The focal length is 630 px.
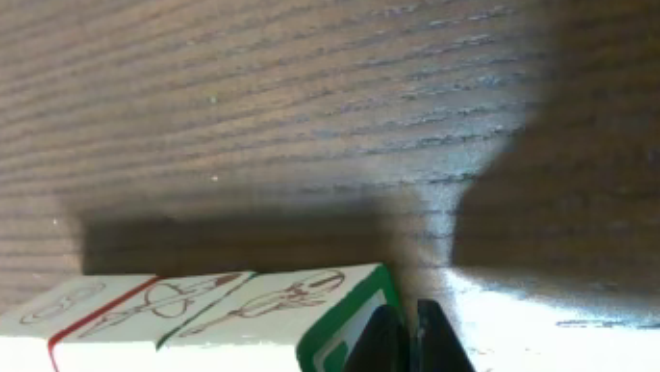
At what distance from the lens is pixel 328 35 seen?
10.6 centimetres

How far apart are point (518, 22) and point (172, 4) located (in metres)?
0.069

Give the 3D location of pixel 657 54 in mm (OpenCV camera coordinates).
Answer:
(45, -18, 80)

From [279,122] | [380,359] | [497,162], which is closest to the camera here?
[380,359]

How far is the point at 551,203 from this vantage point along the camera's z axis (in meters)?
0.094

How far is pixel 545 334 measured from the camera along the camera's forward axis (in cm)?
10.2

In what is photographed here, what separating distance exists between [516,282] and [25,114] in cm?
12.2

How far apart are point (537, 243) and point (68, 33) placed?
10.9 centimetres

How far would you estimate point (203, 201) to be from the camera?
0.135 meters

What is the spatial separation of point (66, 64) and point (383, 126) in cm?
8.0

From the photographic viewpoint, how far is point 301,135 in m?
0.116

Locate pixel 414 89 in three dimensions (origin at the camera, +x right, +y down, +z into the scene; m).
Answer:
(0.014, -0.016, 0.101)

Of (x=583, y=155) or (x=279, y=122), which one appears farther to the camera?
(x=279, y=122)

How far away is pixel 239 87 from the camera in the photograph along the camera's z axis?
120mm

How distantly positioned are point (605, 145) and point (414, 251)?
0.038m

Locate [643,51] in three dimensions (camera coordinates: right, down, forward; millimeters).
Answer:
(43, -18, 81)

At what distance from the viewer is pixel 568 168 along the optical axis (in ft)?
0.299

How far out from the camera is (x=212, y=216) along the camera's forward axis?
5.30 inches

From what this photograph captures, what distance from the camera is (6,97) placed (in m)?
0.160

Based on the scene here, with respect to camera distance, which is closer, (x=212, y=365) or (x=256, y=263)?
(x=212, y=365)

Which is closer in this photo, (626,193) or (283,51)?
(626,193)

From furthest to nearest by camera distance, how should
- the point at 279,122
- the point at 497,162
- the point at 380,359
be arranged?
the point at 279,122 → the point at 497,162 → the point at 380,359
